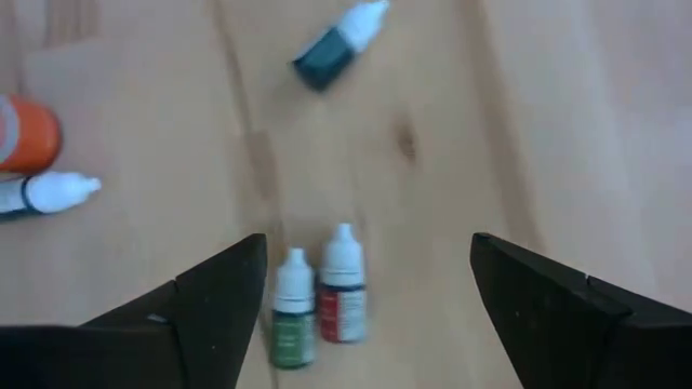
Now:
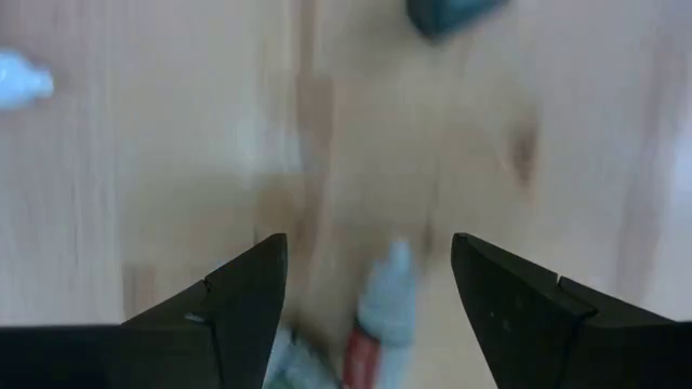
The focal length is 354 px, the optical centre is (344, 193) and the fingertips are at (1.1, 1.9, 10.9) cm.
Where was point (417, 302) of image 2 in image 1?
[365, 260]
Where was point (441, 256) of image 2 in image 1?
[373, 227]
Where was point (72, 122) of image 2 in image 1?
[114, 203]
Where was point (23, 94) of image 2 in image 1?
[83, 194]
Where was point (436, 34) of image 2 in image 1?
[322, 86]
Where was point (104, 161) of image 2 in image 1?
[137, 225]
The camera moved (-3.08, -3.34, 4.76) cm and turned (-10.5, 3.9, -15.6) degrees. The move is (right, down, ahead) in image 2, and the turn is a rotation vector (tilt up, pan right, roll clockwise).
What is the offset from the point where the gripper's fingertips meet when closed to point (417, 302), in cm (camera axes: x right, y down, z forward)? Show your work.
Same point in image 1: (365, 260)
Lens distortion: small
With the camera's turn undone = (365, 260) rotated by (10.5, -3.9, 15.6) degrees = (331, 195)
Disparity in y = 195 - 302 = -107 px
Pixels from centre = 195 - 193 = 2 px
Depth = (focal length * move down - pixels from centre * move ahead) / disparity = (354 * (-3.34) - 2 * 4.76) / (-107) = (-1182.36 - 9.52) / (-107) = -1191.88 / (-107) = 11.1 cm
Right of the camera = (x - centre x) * depth / focal length = (417 - 344) * 11.1 / 354 = 2.3 cm
Down from the camera = (y - centre y) * depth / focal length = (302 - 193) * 11.1 / 354 = 3.4 cm
Offset = (right, down, depth) - fingertips = (2.3, 3.4, 11.1) - (1.1, 1.9, 10.9) = (1.2, 1.5, 0.2) cm
Would the fingertips close on that exact spot? maybe
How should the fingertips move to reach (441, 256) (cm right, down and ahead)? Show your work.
Same point in image 1: (373, 227)
Lens distortion: small
With the camera's turn undone = (373, 227) rotated by (10.5, -3.9, 15.6) degrees = (348, 166)
Disparity in x = 348 - 441 = -93 px
Pixels from centre = 348 - 344 = 4 px
Depth = (focal length * move right - pixels from centre * move ahead) / disparity = (354 * (-3.08) - 4 * 4.76) / (-93) = (-1090.32 - 19.04) / (-93) = -1109.36 / (-93) = 11.9 cm
Right of the camera = (x - centre x) * depth / focal length = (441 - 344) * 11.9 / 354 = 3.3 cm
Down from the camera = (y - centre y) * depth / focal length = (256 - 193) * 11.9 / 354 = 2.1 cm
Offset = (right, down, depth) - fingertips = (3.3, 2.1, 11.9) - (1.1, 1.9, 10.9) = (2.2, 0.2, 1.0) cm
Would the fingertips close on that exact spot? maybe
